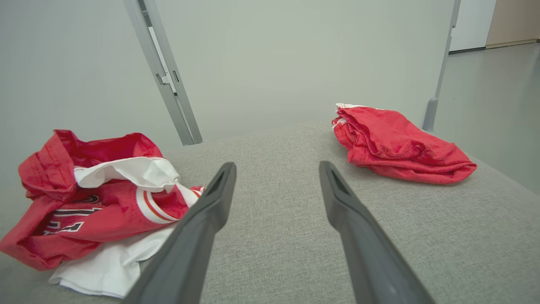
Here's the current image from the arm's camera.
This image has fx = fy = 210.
From where this photo was taken, how far away is the garment at 97,198 (millimeters)? Tell me briefly. -> Estimated at 256 mm.
the camera and point 88,36 less than 900 mm apart? -> yes
Okay, point 309,251 versus point 409,127: which one's closer to the camera? Tell me briefly. -> Point 309,251, I think.
